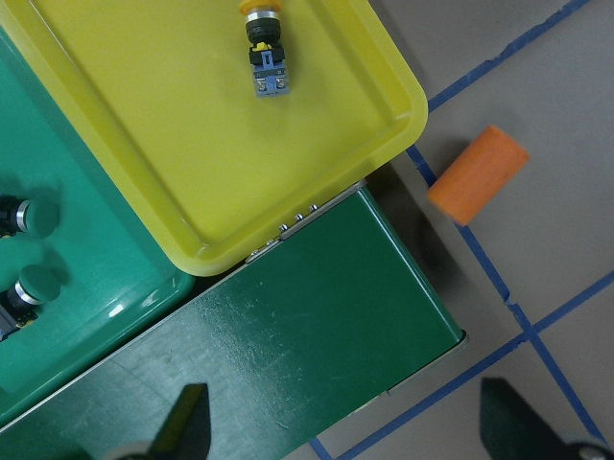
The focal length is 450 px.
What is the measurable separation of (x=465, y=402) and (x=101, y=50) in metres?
0.479

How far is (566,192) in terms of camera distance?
0.426 metres

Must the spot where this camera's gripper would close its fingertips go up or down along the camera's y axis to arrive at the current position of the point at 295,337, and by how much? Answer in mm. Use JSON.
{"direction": "down", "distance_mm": 29}

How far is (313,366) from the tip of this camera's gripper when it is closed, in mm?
206

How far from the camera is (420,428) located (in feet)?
1.467

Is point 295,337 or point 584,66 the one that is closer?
point 295,337

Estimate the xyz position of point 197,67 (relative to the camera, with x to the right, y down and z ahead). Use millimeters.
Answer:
(-100, -146, 401)

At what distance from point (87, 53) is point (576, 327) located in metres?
0.529

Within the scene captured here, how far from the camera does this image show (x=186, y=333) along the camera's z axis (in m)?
0.354

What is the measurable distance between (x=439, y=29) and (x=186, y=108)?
0.241 metres

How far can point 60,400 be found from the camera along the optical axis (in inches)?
14.09

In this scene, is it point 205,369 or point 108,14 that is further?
point 108,14

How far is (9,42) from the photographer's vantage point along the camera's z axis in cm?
39.1

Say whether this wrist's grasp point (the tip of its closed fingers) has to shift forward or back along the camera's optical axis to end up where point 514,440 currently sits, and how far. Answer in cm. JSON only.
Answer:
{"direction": "back", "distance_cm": 4.0}

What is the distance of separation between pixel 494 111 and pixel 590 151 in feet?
0.333

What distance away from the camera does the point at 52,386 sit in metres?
0.400

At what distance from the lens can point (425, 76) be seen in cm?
41.0

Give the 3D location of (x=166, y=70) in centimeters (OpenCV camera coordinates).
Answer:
(-12.8, -14.3, 40.0)

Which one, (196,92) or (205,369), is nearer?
(205,369)

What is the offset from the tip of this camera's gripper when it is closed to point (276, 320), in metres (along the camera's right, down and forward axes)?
(-0.037, 0.014, 0.195)

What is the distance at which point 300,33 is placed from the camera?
0.401 metres

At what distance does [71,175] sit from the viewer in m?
0.407

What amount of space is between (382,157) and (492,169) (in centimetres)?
9.3

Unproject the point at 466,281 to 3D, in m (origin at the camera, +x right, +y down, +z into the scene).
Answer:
(0.152, 0.049, 0.431)

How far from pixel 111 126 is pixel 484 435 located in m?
0.378
